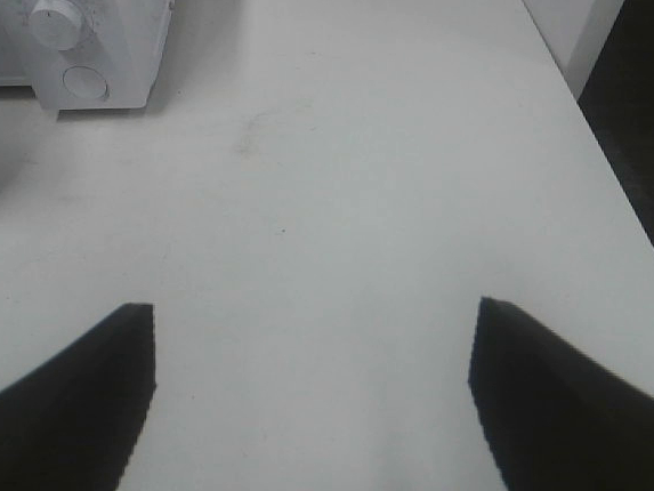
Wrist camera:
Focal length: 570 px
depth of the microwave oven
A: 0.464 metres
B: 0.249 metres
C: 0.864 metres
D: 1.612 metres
A
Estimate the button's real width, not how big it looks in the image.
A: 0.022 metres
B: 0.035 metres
B
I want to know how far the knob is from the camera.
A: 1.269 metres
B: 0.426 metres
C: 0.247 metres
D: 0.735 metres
B
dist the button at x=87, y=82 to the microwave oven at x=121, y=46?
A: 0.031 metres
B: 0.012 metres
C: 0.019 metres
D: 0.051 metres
D
